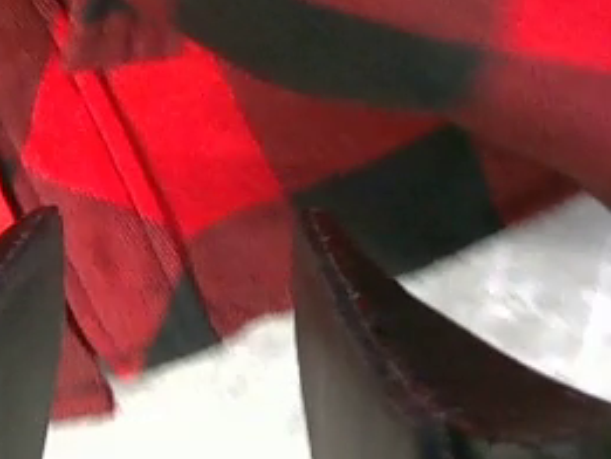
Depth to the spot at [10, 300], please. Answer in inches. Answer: About 4.3 in from the camera.
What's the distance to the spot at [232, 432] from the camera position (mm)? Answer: The depth is 221 mm.
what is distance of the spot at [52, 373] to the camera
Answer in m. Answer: I'd estimate 0.138 m.
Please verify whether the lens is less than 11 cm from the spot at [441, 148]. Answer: No.
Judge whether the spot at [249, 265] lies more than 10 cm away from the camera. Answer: Yes.
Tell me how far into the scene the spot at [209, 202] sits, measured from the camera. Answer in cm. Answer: Its depth is about 19.0 cm.
